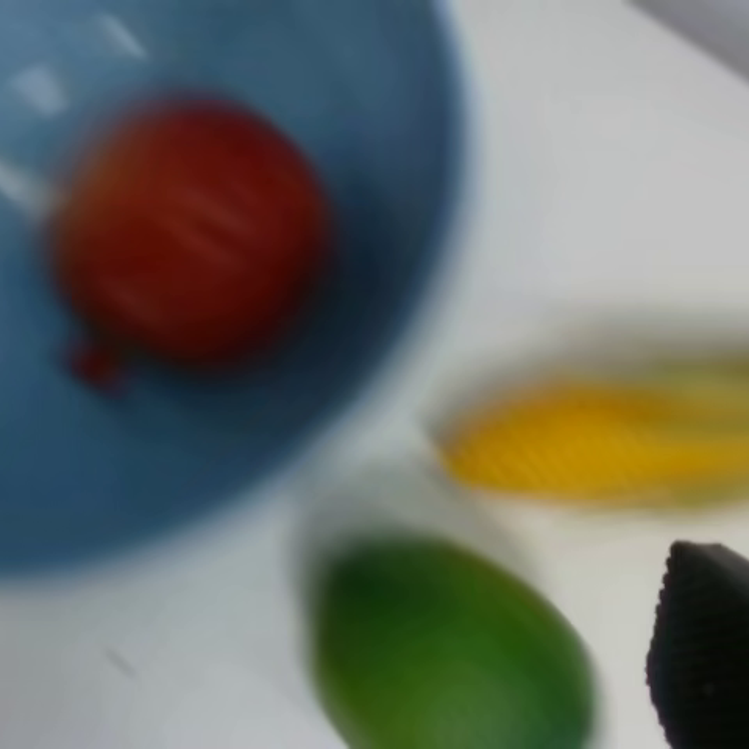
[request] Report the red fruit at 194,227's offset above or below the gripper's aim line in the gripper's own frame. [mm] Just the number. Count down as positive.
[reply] -23
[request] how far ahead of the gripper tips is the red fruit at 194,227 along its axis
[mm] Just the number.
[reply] 119
